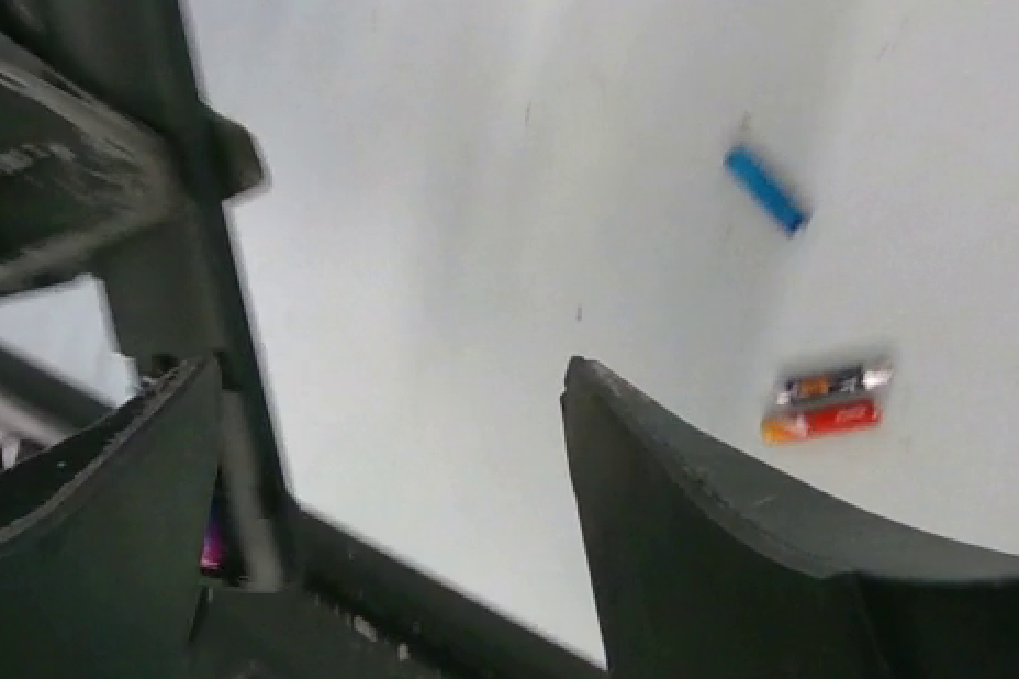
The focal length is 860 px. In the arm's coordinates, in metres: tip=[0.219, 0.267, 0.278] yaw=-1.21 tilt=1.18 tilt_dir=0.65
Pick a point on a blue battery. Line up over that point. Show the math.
Blue battery: at (747, 168)
Going straight down, the gripper lands at: (754, 415)
Gap right in the image ≈ 0.010 m
Gap up in the image ≈ 0.102 m
Image right, in the arm's axes = (cos(yaw), sin(yaw)) = (cos(-1.21), sin(-1.21)) = (0.353, -0.936)
Image up, in the arm's axes = (-sin(yaw), cos(yaw)) = (0.936, 0.353)
Move = gap right × image right + gap up × image up = 0.010 × (0.353, -0.936) + 0.102 × (0.936, 0.353) = (0.099, 0.027) m
New position = tip + move = (0.219, 0.267) + (0.099, 0.027) = (0.318, 0.294) m
Distance to move = √(0.099² + 0.027²) = 0.103 m
Lined up before moving (within 0.02 m)? 0.103 ≥ 0.02, so no
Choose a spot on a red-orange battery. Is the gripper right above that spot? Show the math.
Red-orange battery: at (780, 427)
Going straight down, the gripper lands at: (754, 415)
Gap right in the image ≈ 0.012 m
Gap up in the image ≈ -0.006 m
Image right, in the arm's axes = (cos(yaw), sin(yaw)) = (cos(-1.21), sin(-1.21)) = (0.353, -0.936)
Image up, in the arm's axes = (-sin(yaw), cos(yaw)) = (0.936, 0.353)
Move = gap right × image right + gap up × image up = 0.012 × (0.353, -0.936) + (-0.006) × (0.936, 0.353) = (-0.001, -0.013) m
New position = tip + move = (0.219, 0.267) + (-0.001, -0.013) = (0.218, 0.254) m
Distance to move = √((-0.001)² + (-0.013)²) = 0.013 m
Lined up (within 0.02 m)? 0.013 < 0.02, so yes
